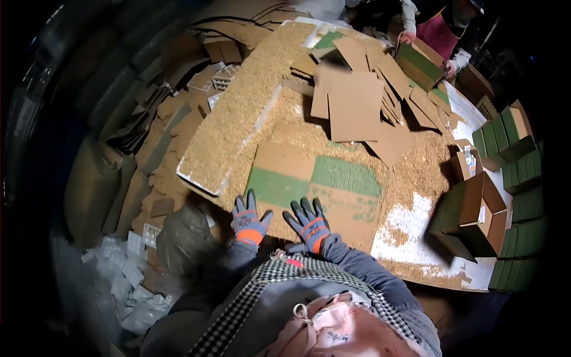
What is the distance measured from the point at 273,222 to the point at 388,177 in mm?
403

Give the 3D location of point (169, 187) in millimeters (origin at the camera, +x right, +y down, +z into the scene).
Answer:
(-915, 130, 1344)

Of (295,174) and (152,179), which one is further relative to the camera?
(152,179)

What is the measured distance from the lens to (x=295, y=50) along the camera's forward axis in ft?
2.167

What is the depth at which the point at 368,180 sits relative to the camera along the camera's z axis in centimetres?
52.6

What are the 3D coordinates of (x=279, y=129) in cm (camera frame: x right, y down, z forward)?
(0.6, -14.5, 60.5)

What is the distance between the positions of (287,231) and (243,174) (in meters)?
0.219

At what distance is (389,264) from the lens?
48.2cm

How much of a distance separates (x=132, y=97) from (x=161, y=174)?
82.5cm

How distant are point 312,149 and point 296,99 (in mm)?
234

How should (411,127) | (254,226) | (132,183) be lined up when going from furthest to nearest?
(132,183)
(411,127)
(254,226)

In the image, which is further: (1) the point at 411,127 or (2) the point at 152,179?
(2) the point at 152,179

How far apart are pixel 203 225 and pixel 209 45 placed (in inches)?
62.00

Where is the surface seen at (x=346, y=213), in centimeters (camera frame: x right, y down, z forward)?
(20.7, 12.2, 51.3)

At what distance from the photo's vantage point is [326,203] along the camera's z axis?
528mm

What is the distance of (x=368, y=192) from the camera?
1.711 ft

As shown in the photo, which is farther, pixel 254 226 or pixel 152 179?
pixel 152 179

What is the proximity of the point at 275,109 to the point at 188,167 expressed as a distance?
37.1cm

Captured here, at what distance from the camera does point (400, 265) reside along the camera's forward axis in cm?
47.5

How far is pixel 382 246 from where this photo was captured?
515 mm

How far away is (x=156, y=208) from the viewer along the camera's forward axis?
50.10 inches

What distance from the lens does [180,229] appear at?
108.5 cm

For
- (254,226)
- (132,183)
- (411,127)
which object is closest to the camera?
(254,226)
